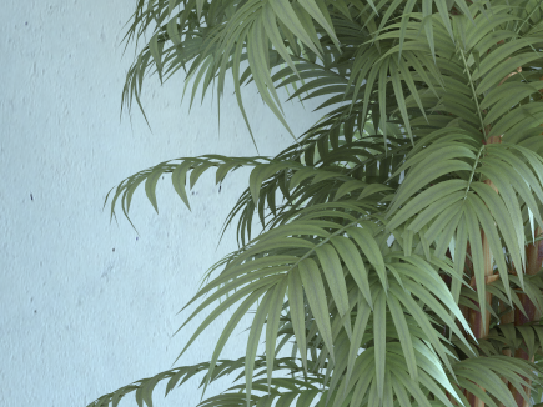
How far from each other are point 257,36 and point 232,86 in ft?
4.97

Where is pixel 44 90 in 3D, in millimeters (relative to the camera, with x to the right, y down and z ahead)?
(-450, -224, 2177)

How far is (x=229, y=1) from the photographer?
133 cm

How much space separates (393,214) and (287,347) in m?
1.47

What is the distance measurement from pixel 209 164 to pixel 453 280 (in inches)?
11.5

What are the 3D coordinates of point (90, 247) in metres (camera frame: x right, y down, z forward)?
(-0.37, 0.09, 2.23)

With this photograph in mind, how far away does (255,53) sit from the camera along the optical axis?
3.13 ft

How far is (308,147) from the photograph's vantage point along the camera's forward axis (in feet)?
4.88

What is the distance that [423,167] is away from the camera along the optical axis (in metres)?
1.11

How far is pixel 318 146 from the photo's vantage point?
4.90 ft

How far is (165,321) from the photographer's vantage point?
7.65ft

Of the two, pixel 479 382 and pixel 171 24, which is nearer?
pixel 479 382

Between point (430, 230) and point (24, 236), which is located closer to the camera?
point (430, 230)

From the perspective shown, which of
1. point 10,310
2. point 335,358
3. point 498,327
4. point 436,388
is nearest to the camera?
point 436,388

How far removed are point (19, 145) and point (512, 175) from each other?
127 centimetres

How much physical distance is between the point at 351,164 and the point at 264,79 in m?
0.81

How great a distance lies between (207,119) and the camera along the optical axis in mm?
2427

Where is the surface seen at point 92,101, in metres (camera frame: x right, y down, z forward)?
(-0.36, -0.21, 2.25)

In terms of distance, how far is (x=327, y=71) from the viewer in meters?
1.45

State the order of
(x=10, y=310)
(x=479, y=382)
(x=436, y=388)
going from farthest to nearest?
(x=10, y=310)
(x=479, y=382)
(x=436, y=388)

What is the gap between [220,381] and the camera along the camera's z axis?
242 cm

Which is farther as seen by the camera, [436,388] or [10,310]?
[10,310]

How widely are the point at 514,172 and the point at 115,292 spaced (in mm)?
1304
